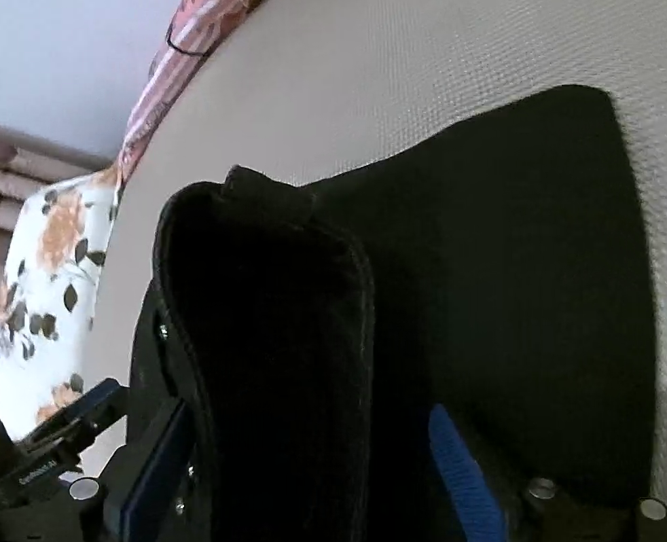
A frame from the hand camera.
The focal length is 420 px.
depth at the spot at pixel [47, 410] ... 26 in
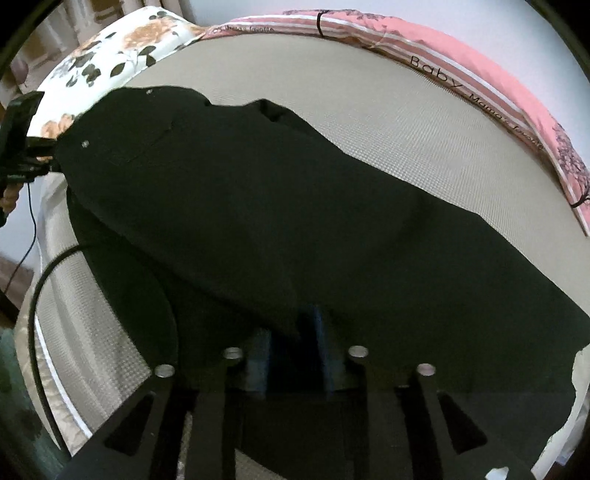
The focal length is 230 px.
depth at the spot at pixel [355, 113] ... 8 in
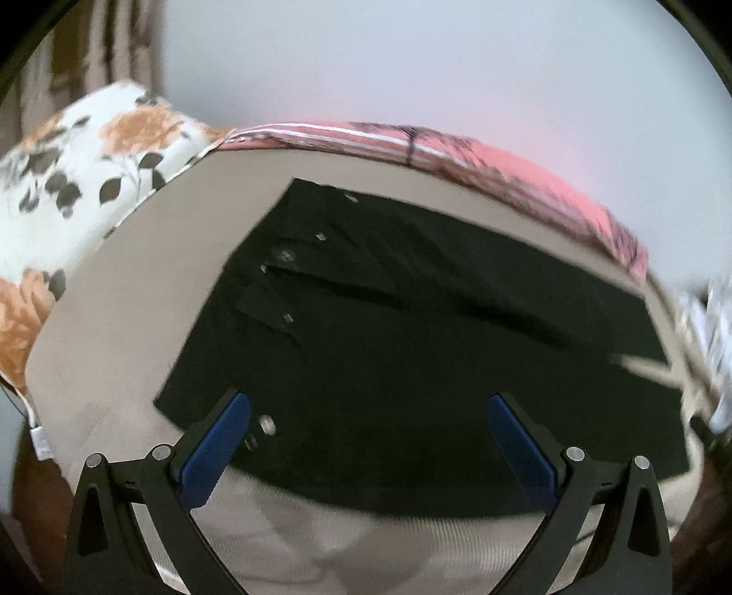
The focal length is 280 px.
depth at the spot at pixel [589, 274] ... 16 in
